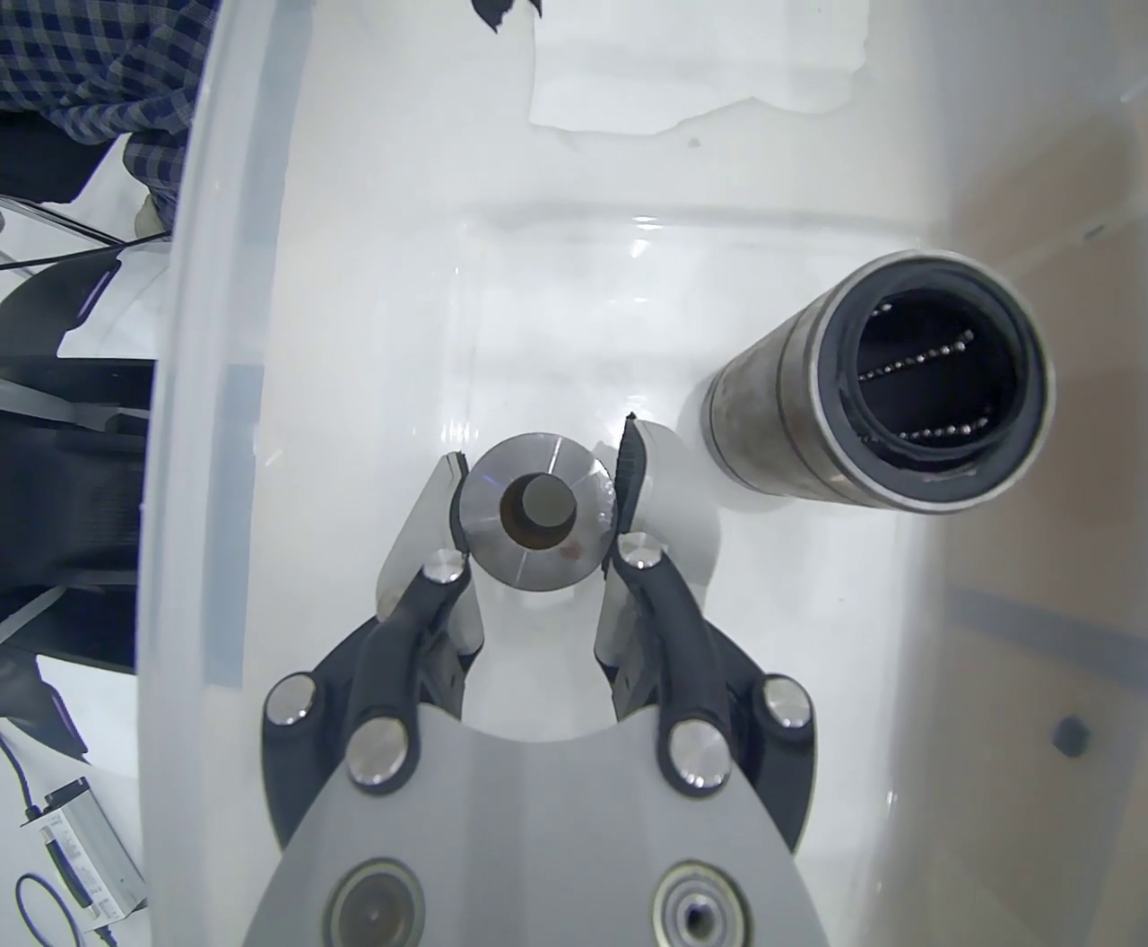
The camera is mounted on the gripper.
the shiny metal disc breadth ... 1.4 inches
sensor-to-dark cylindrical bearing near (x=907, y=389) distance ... 3.6 inches
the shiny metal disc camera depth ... 3.9 inches
